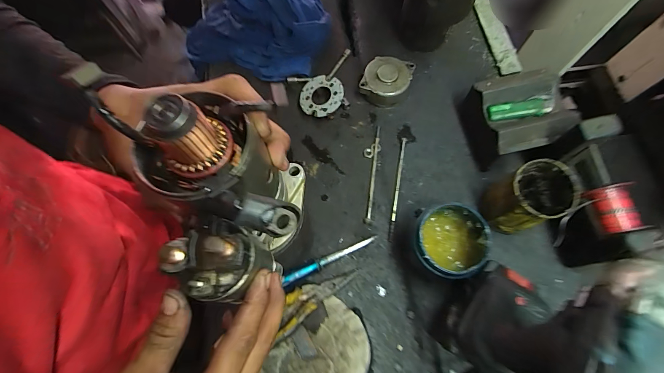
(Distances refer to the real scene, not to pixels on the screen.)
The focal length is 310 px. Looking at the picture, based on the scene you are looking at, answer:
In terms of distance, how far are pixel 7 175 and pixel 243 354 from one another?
0.220 m

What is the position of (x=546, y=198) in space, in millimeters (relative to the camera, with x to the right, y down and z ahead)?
(297, 16, 421)

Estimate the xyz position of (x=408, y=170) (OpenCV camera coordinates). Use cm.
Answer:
(12.6, -2.7, 50.4)

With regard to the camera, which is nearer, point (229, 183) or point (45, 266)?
point (229, 183)

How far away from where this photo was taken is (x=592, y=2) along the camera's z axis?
1.704ft

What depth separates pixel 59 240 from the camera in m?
0.288

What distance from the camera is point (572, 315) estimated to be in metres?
0.208

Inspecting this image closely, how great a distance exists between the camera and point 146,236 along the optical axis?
0.508 meters

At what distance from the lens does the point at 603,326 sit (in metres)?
0.175

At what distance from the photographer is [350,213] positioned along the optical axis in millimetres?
489

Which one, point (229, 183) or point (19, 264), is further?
point (19, 264)

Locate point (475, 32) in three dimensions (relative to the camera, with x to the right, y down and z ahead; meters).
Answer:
(0.274, -0.294, 0.584)

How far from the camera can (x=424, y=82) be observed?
56.1 centimetres

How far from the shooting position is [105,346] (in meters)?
0.390

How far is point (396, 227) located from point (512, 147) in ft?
0.651

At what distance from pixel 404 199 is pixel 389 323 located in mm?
181

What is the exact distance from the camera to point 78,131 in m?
0.544

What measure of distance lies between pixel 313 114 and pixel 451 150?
0.238m

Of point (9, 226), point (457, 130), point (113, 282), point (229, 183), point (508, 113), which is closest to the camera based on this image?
point (229, 183)

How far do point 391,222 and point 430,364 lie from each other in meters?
0.196

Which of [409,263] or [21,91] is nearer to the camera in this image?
[21,91]

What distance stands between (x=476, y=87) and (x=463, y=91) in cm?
8.7

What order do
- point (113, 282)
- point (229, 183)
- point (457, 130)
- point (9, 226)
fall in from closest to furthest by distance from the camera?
point (229, 183) → point (9, 226) → point (113, 282) → point (457, 130)
